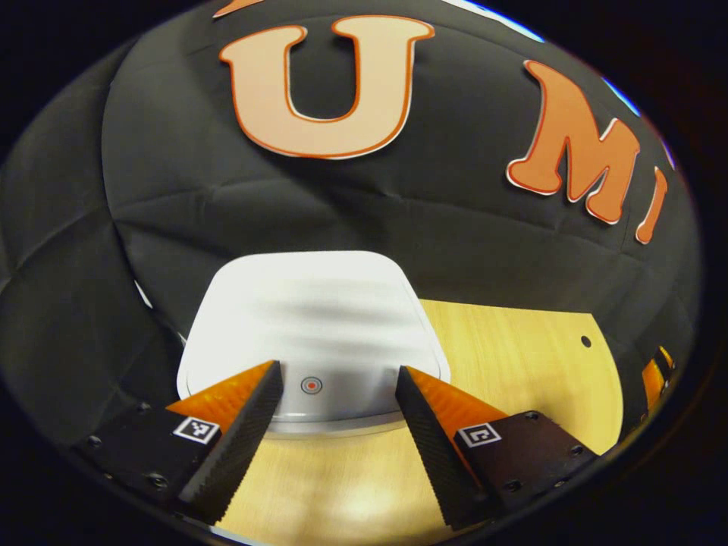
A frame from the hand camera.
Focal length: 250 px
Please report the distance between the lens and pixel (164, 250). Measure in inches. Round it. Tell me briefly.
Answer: Pixel (164, 250) sits 18 in from the camera.
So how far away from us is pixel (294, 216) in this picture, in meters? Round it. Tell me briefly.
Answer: In this image, the depth of pixel (294, 216) is roughly 0.47 m.
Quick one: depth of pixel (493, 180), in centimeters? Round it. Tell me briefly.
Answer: In this image, the depth of pixel (493, 180) is roughly 35 cm.
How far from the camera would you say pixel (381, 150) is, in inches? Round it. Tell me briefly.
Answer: Pixel (381, 150) lies at roughly 14 in from the camera.
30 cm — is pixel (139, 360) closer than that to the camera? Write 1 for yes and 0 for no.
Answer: 0
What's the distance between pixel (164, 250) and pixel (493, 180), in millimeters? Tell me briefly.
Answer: The distance separating pixel (164, 250) and pixel (493, 180) is roughly 737 mm.
